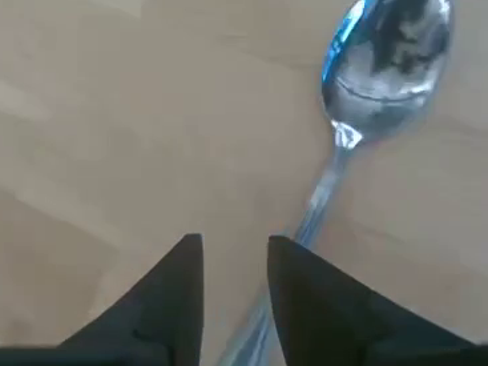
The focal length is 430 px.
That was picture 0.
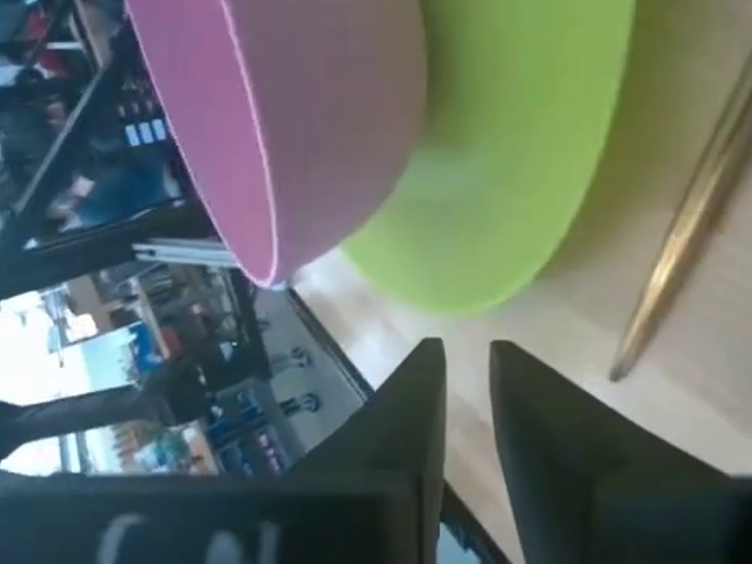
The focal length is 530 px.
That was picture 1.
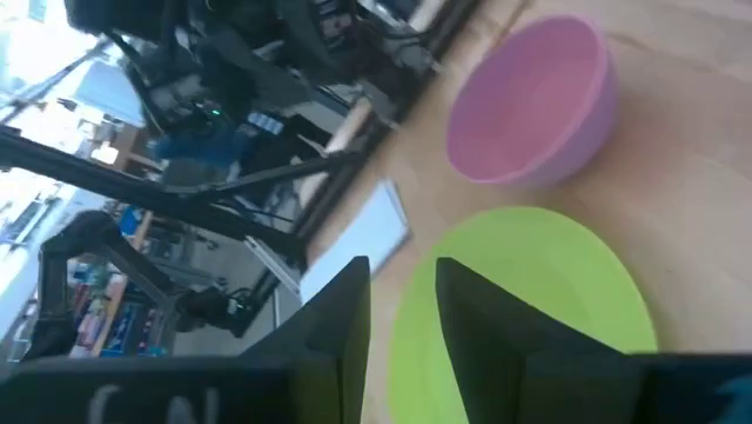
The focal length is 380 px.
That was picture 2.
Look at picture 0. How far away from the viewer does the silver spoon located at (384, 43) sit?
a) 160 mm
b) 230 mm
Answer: a)
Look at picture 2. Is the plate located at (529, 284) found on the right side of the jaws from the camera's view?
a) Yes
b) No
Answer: a)
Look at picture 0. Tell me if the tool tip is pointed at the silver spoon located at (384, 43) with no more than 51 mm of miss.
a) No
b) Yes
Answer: a)
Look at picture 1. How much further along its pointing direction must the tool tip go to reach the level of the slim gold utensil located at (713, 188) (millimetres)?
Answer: 21 mm.
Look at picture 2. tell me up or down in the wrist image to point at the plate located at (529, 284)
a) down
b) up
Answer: a)
